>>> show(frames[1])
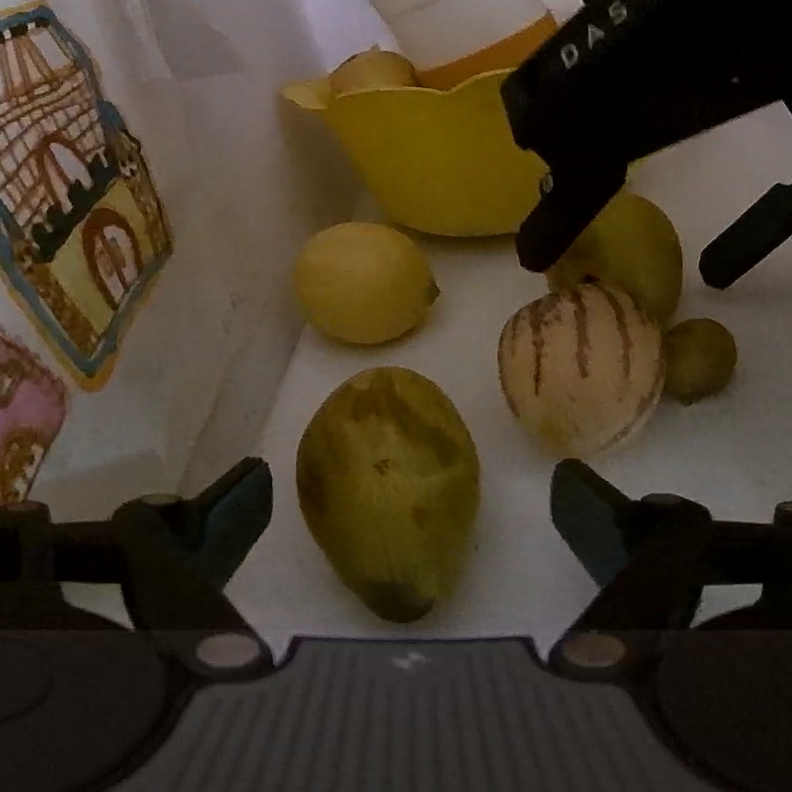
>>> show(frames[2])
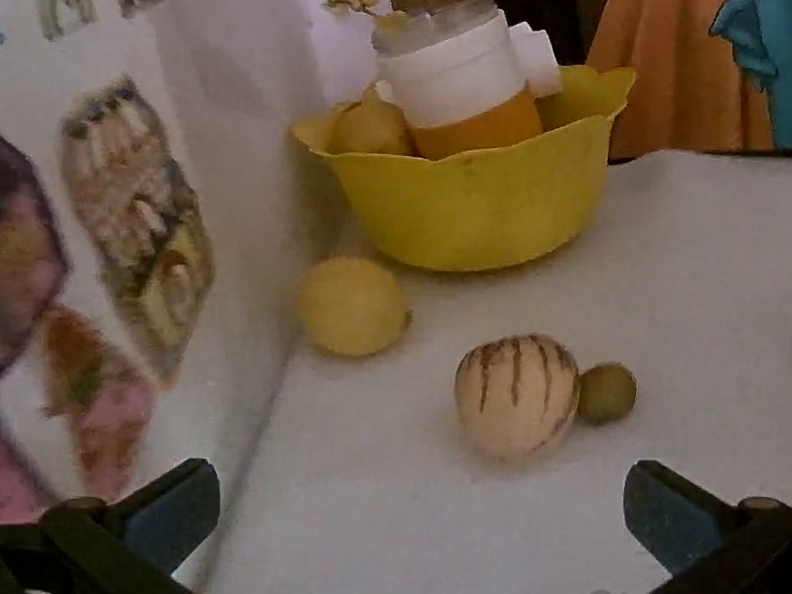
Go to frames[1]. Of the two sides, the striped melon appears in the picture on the right.
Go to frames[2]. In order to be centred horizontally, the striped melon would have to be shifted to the left.
